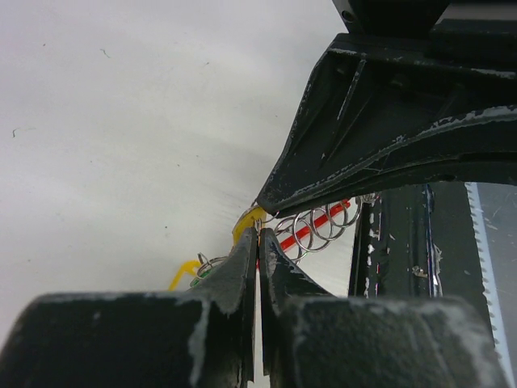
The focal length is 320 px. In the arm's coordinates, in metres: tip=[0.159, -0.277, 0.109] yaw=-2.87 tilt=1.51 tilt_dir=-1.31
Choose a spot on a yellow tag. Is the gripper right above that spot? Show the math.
Yellow tag: at (255, 213)
Spot straight below the gripper: (233, 298)
Gap right in the picture ≈ -0.001 m
Gap up in the picture ≈ 0.014 m
Picture right, in the arm's axes = (cos(yaw), sin(yaw)) = (cos(-2.87), sin(-2.87)) = (-0.963, -0.268)
Picture up, in the arm's axes = (-sin(yaw), cos(yaw)) = (0.268, -0.963)
Move = gap right · picture right + gap up · picture up = -0.001 · (-0.963, -0.268) + 0.014 · (0.268, -0.963) = (0.005, -0.013) m
Goal = tip + move = (0.159, -0.277) + (0.005, -0.013) = (0.164, -0.290) m
Distance to move = √(0.005² + (-0.013)²) = 0.014 m
Lined up (within 0.02 m)? 0.014 < 0.02, so yes
